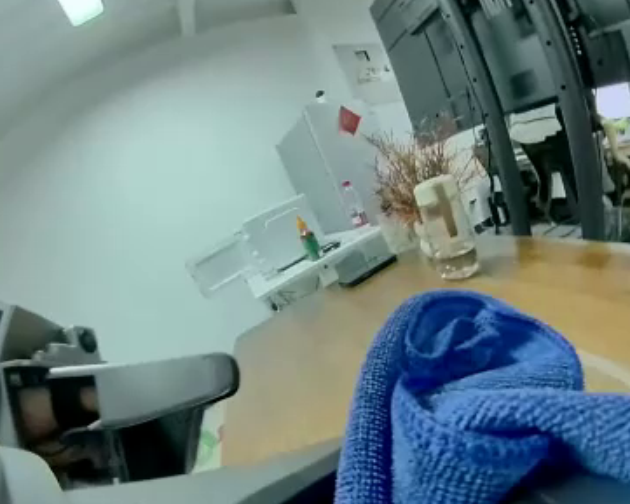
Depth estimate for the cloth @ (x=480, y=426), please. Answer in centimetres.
4.8 centimetres.
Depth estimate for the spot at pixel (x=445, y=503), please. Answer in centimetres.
4.2 centimetres.
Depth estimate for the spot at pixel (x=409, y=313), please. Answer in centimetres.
9.4 centimetres.
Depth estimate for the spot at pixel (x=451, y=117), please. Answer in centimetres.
80.3 centimetres.
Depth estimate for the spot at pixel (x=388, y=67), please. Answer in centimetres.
211.9 centimetres.
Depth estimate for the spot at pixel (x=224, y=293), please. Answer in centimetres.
208.8 centimetres.
